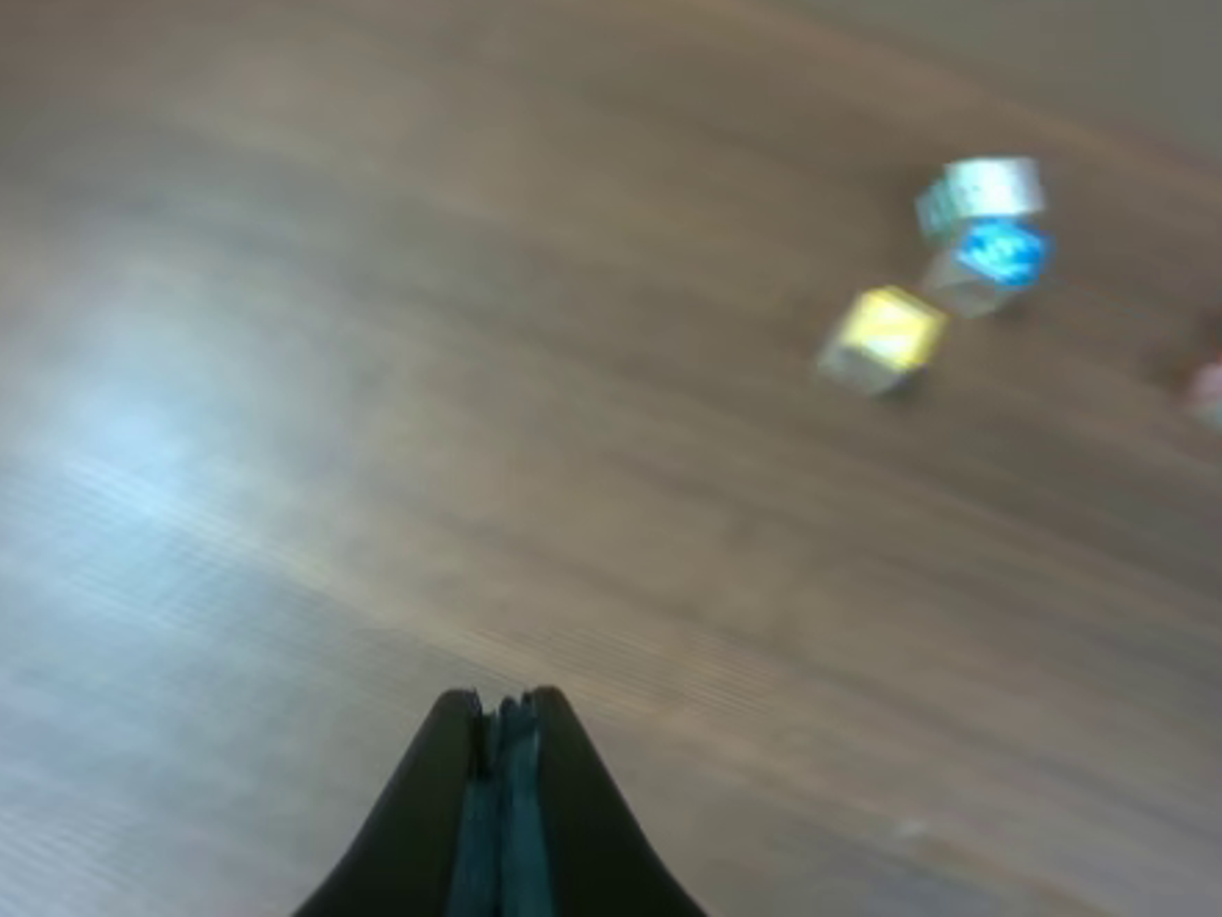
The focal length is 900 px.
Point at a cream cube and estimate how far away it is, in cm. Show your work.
Position in the image: (885, 339)
Opposite edges: (859, 387), (907, 297)
Size in pixels = √((907 - 859)² + (387 - 297)²) = 102 px
Actual size ≈ 4.5 cm
Distance = focal length · actual size / size in pixels = 900 · 4.5 / 102 = 39.7 cm
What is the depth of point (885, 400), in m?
0.415
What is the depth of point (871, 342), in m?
0.391
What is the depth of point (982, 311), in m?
0.429
